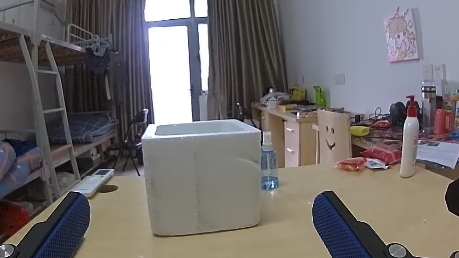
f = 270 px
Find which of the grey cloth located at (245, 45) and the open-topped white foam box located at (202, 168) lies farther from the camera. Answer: the grey cloth
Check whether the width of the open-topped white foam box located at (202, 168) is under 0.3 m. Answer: yes
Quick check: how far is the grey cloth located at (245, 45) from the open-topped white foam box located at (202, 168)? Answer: 361.0 cm
